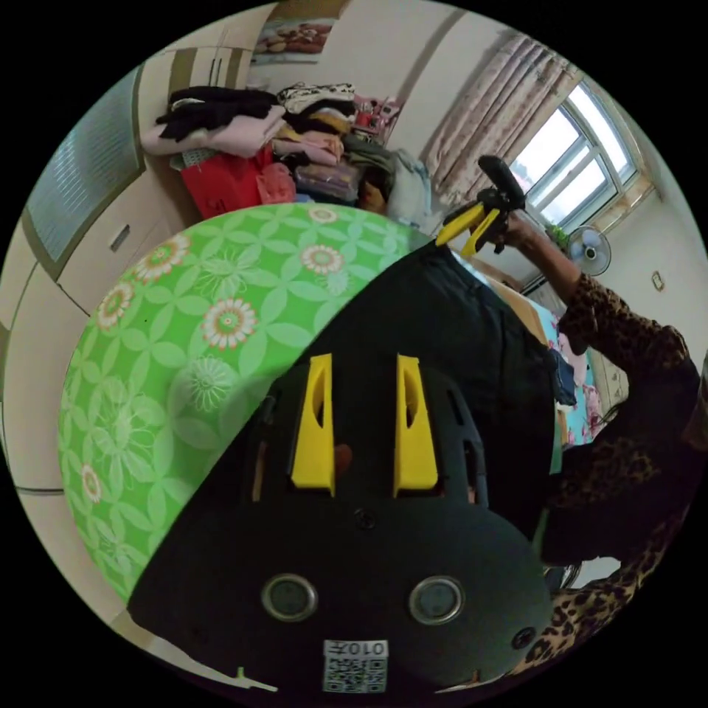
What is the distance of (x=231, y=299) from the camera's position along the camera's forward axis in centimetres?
21.5

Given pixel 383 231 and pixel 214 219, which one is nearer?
pixel 214 219

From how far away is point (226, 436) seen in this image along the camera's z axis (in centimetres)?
16.7

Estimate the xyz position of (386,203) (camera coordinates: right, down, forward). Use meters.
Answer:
(0.187, -0.950, 1.030)

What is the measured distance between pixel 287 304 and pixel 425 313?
191 mm

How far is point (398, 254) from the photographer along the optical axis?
1.100 ft

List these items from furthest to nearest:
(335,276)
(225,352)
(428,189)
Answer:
(428,189) > (335,276) > (225,352)

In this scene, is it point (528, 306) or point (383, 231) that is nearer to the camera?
point (383, 231)

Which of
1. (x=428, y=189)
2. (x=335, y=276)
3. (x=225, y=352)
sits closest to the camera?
(x=225, y=352)

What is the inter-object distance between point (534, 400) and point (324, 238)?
467mm

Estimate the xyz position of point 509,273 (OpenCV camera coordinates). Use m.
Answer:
(1.987, -1.129, 2.093)

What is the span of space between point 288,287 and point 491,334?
33.4 centimetres

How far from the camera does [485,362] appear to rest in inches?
11.34

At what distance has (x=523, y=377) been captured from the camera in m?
0.318

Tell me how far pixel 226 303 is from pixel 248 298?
0.093ft

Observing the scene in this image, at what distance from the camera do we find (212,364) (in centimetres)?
18.5

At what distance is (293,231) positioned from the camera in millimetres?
285

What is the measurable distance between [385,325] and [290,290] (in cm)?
12.7

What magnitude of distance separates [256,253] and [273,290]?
0.246 ft

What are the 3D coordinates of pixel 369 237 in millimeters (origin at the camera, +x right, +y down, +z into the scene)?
(24, -220, 330)

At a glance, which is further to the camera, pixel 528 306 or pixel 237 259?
pixel 528 306

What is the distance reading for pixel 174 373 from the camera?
16.6 cm

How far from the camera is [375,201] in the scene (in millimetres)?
1026
